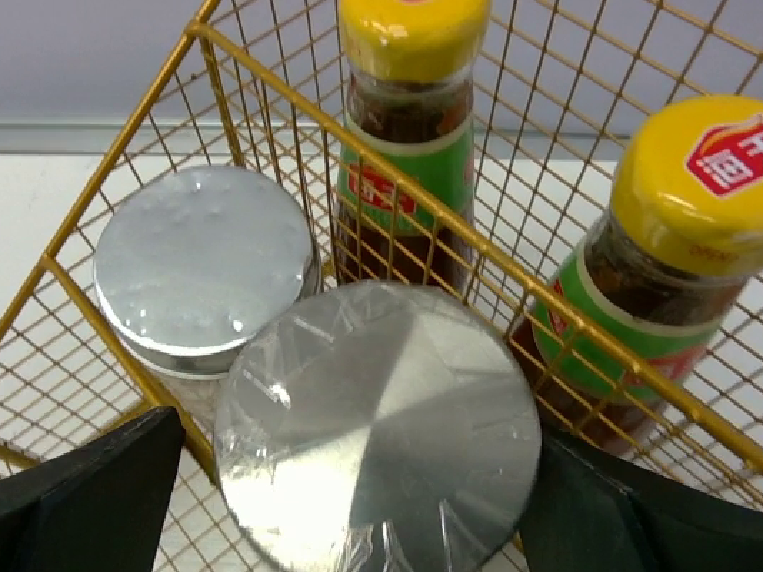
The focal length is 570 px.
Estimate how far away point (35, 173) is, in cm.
41.5
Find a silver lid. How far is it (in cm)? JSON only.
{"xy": [377, 435], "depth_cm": 11.4}
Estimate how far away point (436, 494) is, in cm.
10.9
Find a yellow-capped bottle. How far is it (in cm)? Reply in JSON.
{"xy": [702, 215], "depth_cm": 8.9}
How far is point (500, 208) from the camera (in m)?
0.366
